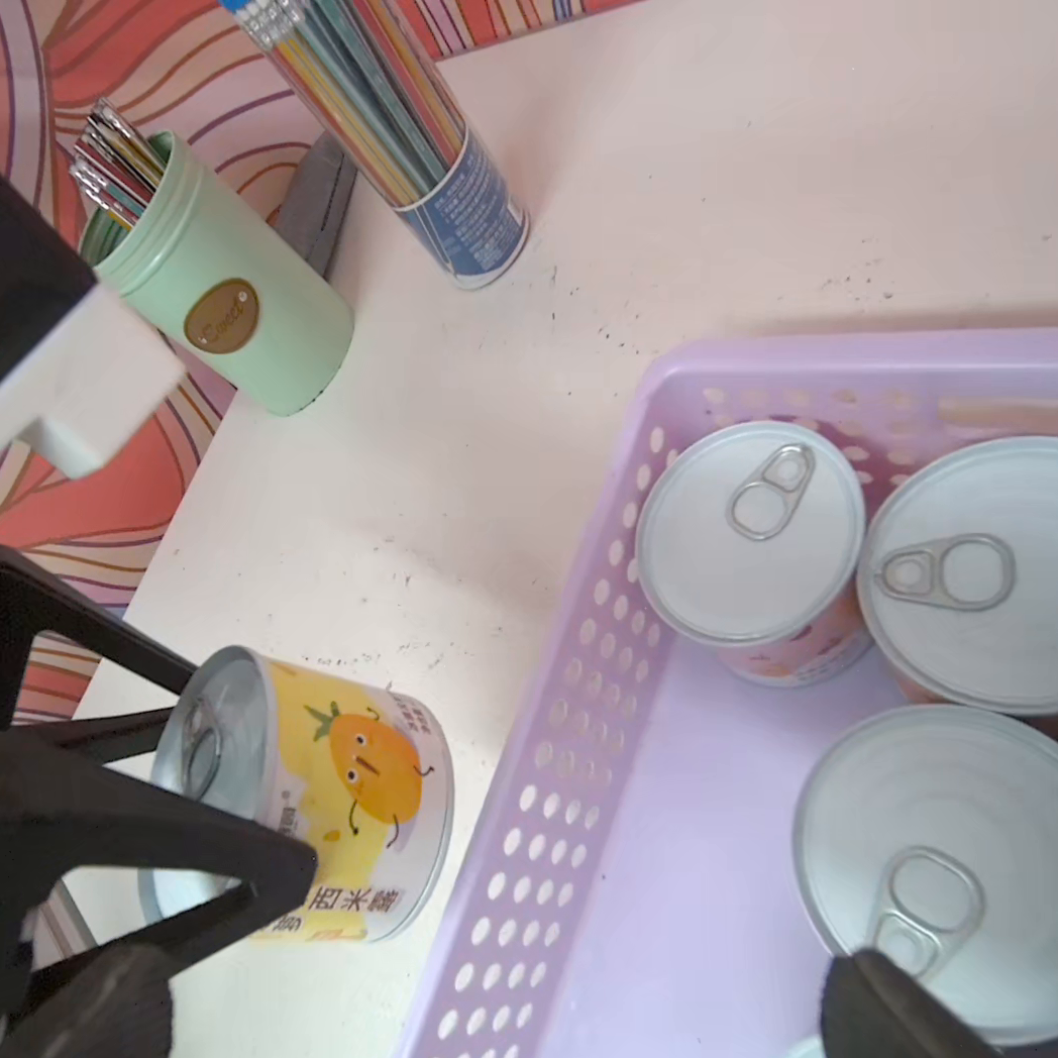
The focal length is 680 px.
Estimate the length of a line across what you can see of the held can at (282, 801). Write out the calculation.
Real span: about 9.6 cm
Opposite edges: (152, 763), (447, 850)
Span in pixels = sqrt((447 - 152)^2 + (850 - 763)^2) = 308 px
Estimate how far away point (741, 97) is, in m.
0.394
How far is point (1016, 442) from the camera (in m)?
0.200
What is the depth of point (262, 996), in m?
0.365
